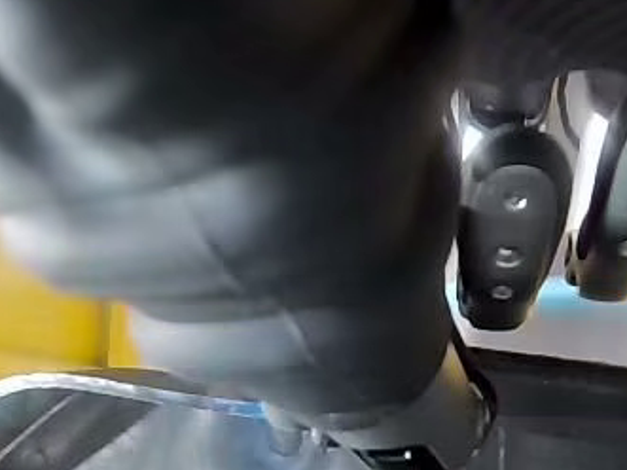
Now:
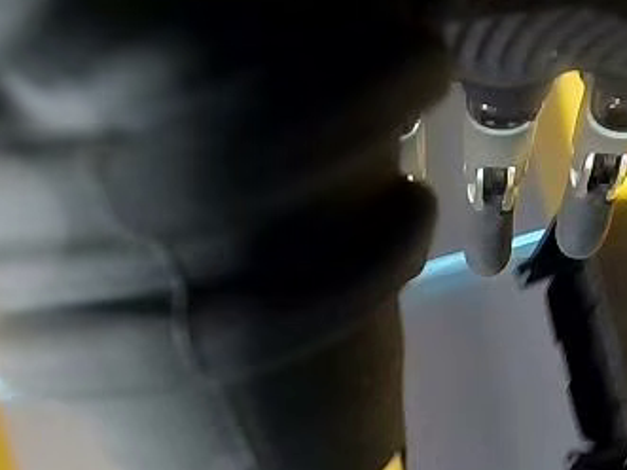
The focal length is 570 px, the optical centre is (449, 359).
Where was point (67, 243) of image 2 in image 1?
moved
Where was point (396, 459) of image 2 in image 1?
on the gripper
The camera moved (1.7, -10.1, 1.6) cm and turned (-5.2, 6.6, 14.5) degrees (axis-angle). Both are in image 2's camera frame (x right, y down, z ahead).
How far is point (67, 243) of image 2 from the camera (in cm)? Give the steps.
In image 1: it moved, so can't triangulate
Estimated depth ≈ 5.0 cm
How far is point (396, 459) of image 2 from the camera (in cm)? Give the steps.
In image 1: it moves with the camera, so can't triangulate
Estimated depth ≈ 8.8 cm
